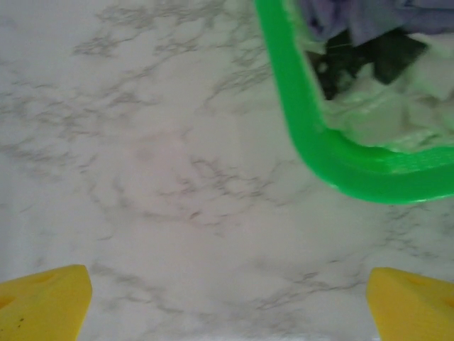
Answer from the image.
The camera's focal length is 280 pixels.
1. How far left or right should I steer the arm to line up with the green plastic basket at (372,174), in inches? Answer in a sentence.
With respect to the gripper tips, the lateral displacement of the green plastic basket at (372,174) is 3.6 in right.
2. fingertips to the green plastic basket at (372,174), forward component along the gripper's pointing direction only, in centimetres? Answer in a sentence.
The approach depth from the fingertips to the green plastic basket at (372,174) is about 9.1 cm.
